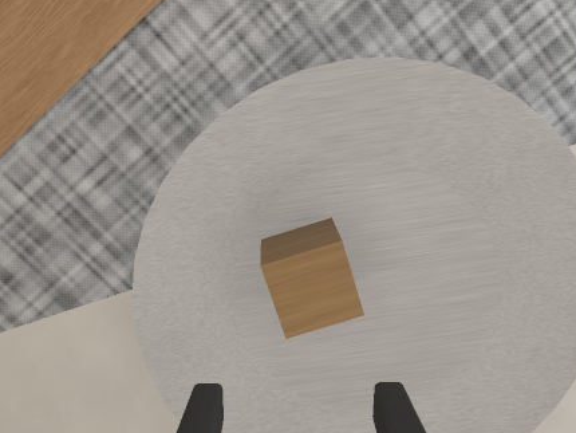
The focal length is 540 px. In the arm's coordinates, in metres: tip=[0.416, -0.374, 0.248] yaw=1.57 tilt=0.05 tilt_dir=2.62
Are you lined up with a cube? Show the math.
Cube: at (310, 278)
Spot straight below the gripper: (281, 231)
Offset right in the image ≈ 0.013 m
Offset up in the image ≈ -0.011 m
Image right, in the arm's axes = (cos(yaw), sin(yaw)) = (cos(1.57), sin(1.57)) = (0.001, 1.000)
Image up, in the arm's axes = (-sin(yaw), cos(yaw)) = (-1.000, 0.001)
Move = offset right × image right + offset up × image up = 0.013 × (0.001, 1.000) + (-0.011) × (-1.000, 0.001) = (0.011, 0.013) m
New position = tip + move = (0.416, -0.374) + (0.011, 0.013) = (0.427, -0.361) m
Distance to move = √(0.011² + 0.013²) = 0.017 m
Lined up (within 0.02 m)? 0.017 < 0.02, so yes
